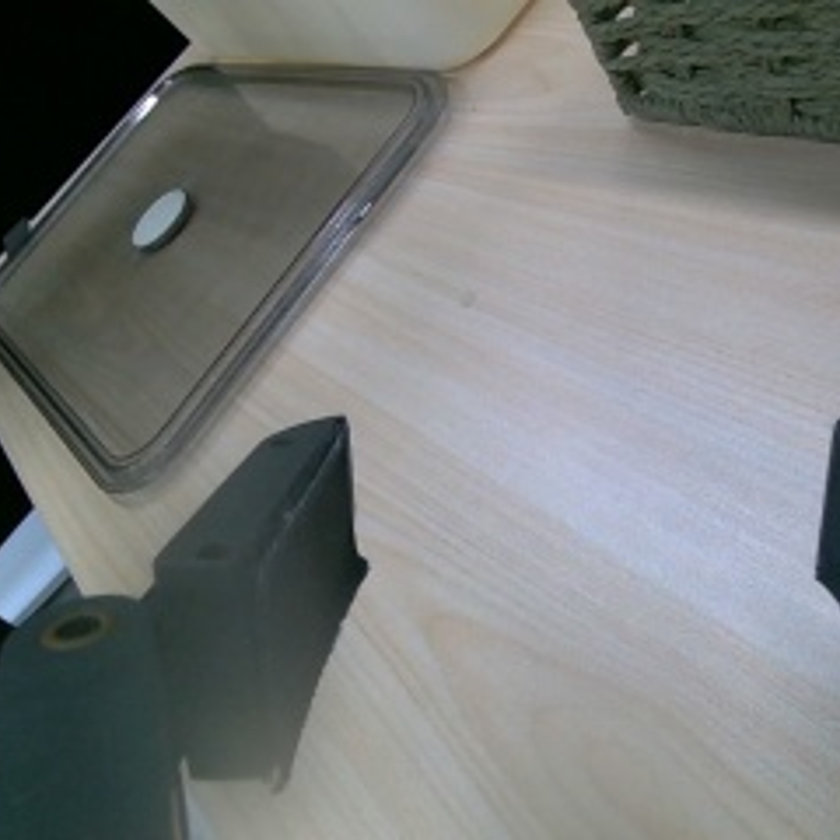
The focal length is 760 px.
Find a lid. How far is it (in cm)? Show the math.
Pixel: (162, 271)
Opposite edges: (43, 411), (334, 70)
Size in the image = √((334 - 43)² + (411 - 70)²) = 448 px
Physical size ≈ 20.5 cm
Depth = focal length · physical size / size in the image = 760 · 20.5 / 448 = 34.8 cm
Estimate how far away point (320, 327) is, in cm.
26.6
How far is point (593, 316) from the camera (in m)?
0.205
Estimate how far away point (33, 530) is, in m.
1.353
